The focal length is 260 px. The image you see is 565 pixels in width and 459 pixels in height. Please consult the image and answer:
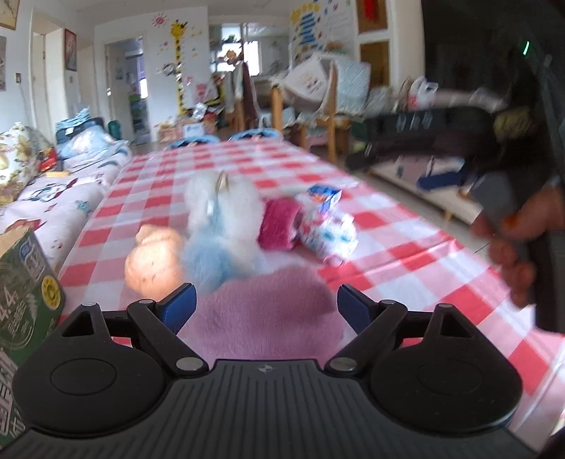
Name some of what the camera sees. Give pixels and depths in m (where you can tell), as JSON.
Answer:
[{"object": "green-printed cardboard box", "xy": [25, 290]}, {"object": "orange plush", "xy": [152, 257], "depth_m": 0.222}, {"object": "white-and-blue fluffy toy", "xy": [219, 225], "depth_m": 0.242}, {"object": "red-checked table", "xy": [247, 165], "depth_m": 0.663}]

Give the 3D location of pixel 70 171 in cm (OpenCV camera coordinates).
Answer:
(-110.7, -29.5, 114.2)

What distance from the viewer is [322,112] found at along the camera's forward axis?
1.891m

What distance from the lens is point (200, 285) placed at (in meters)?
0.213

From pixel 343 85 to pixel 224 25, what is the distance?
3724mm

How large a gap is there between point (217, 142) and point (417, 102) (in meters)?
1.138

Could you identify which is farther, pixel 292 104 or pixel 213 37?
pixel 213 37

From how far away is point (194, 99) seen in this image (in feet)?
12.109

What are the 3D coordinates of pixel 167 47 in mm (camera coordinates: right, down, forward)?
(-1575, -2760, 3202)

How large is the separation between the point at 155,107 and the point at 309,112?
2.793 meters

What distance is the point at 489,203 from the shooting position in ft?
0.429

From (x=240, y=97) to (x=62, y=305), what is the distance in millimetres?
2188

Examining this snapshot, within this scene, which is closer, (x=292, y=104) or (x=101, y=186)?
(x=101, y=186)

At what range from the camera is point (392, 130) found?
131mm

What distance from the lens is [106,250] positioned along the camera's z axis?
1.103ft

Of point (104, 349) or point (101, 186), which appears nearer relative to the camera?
point (104, 349)

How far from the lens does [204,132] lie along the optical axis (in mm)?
3837

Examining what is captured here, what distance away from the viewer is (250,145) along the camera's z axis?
2.934 ft
